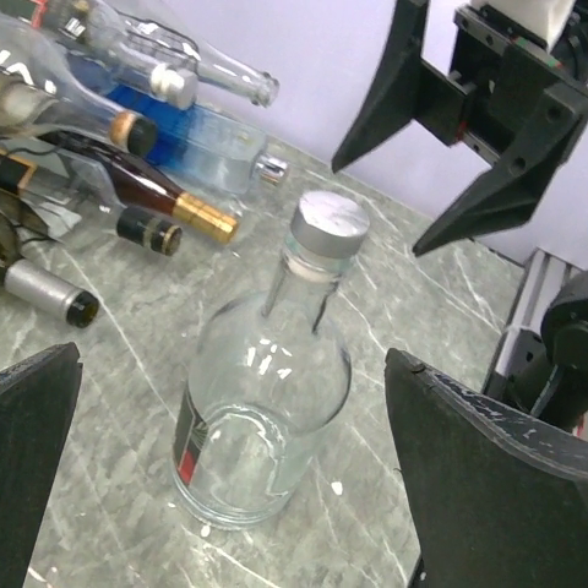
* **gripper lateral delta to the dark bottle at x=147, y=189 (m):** left: 0.103
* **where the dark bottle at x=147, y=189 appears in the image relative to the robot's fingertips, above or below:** above
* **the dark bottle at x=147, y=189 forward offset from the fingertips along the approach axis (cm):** 34.0
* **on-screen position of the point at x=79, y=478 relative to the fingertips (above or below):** below
